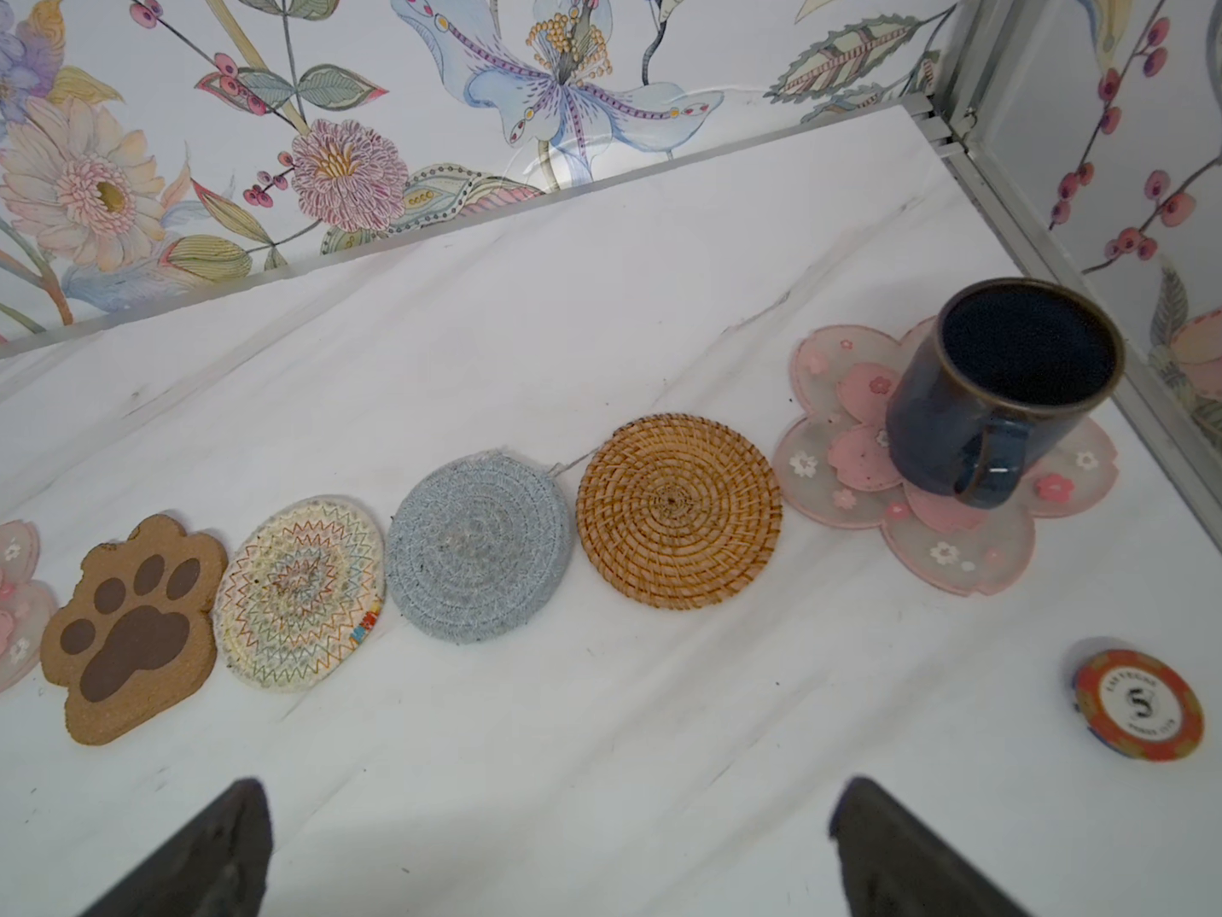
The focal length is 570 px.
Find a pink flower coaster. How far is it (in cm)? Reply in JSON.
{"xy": [968, 549], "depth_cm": 27.2}
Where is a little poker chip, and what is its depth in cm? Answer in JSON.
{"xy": [1139, 706], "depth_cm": 22.8}
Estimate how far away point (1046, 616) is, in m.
0.256
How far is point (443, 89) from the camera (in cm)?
41.4
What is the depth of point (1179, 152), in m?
0.307
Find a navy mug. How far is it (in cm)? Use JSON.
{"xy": [1020, 360], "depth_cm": 25.4}
